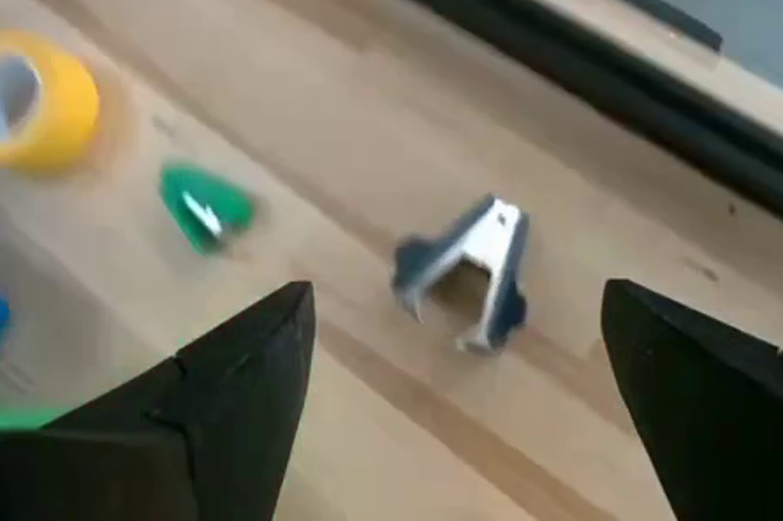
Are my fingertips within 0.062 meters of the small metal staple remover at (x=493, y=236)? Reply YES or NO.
NO
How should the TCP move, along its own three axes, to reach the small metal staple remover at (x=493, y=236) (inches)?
0.8 inches to the right, 1.1 inches down and 3.8 inches forward
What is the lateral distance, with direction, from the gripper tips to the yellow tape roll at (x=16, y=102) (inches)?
7.5 inches to the left
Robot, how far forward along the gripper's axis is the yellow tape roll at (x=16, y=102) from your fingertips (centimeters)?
16.2 centimeters
